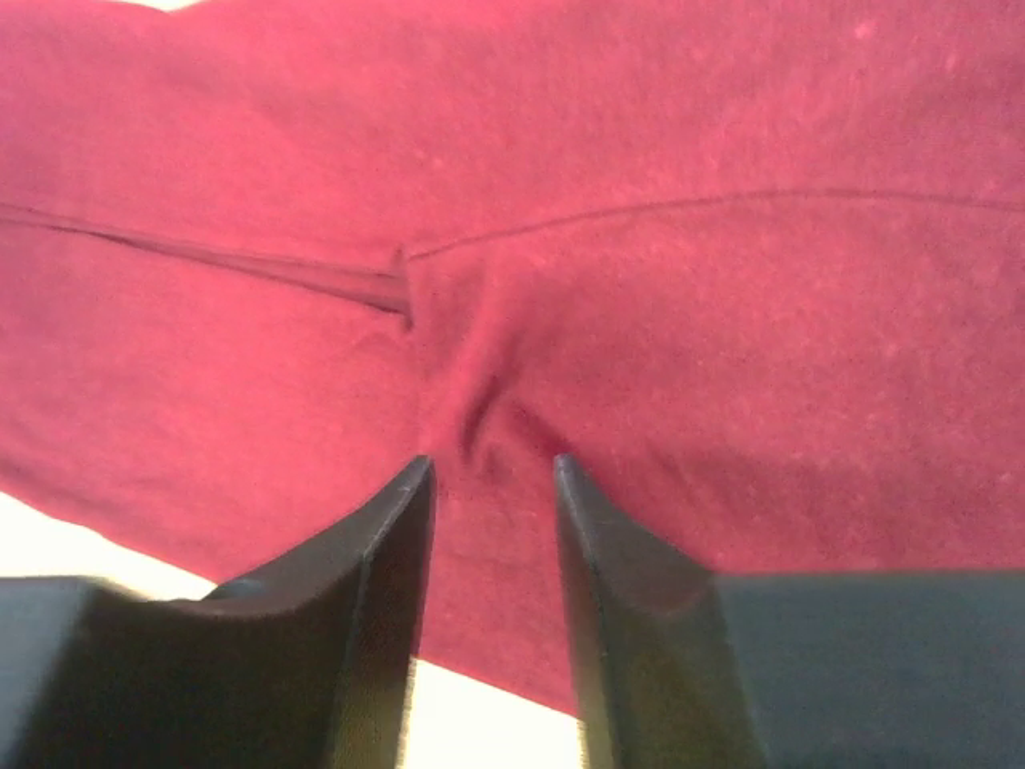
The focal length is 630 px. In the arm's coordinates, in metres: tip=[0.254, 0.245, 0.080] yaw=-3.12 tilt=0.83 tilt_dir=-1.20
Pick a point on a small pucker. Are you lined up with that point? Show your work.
Small pucker: at (482, 409)
Going straight down, the gripper lands at: (566, 427)
Offset right in the picture ≈ -0.030 m
Offset up in the picture ≈ 0.005 m
Picture right, in the arm's axes = (cos(yaw), sin(yaw)) = (cos(-3.12), sin(-3.12)) = (-1.000, -0.022)
Picture up, in the arm's axes = (-sin(yaw), cos(yaw)) = (0.022, -1.000)
Move = offset right × picture right + offset up × picture up = -0.030 × (-1.000, -0.022) + 0.005 × (0.022, -1.000) = (0.030, -0.004) m
New position = tip + move = (0.254, 0.245) + (0.030, -0.004) = (0.284, 0.241) m
Distance to move = √(0.030² + (-0.004)²) = 0.030 m
Lined up (within 0.02 m)? 0.030 ≥ 0.02, so no
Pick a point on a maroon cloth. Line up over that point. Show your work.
Maroon cloth: at (721, 321)
Going straight down, the gripper lands at: (566, 427)
Offset right in the picture ≈ 0.049 m
Offset up in the picture ≈ 0.034 m
Picture right, in the arm's axes = (cos(yaw), sin(yaw)) = (cos(-3.12), sin(-3.12)) = (-1.000, -0.022)
Picture up, in the arm's axes = (-sin(yaw), cos(yaw)) = (0.022, -1.000)
Move = offset right × picture right + offset up × picture up = 0.049 × (-1.000, -0.022) + 0.034 × (0.022, -1.000) = (-0.048, -0.035) m
New position = tip + move = (0.254, 0.245) + (-0.048, -0.035) = (0.206, 0.210) m
Distance to move = √((-0.048)² + (-0.035)²) = 0.059 m
Lined up already (within 0.02 m)? 0.059 ≥ 0.02, so no
